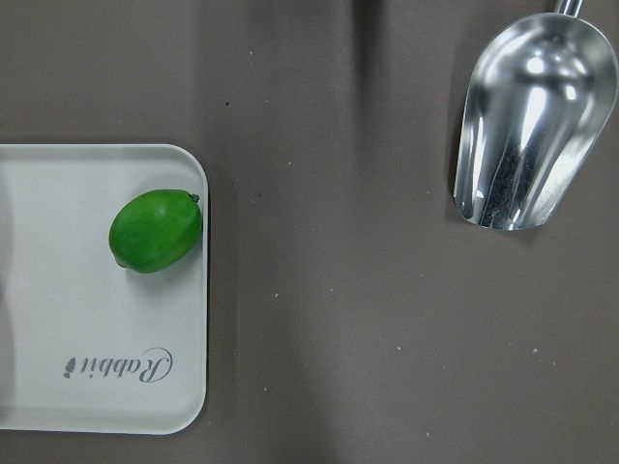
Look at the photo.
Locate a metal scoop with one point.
(527,116)
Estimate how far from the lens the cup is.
not in the image
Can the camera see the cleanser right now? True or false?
false
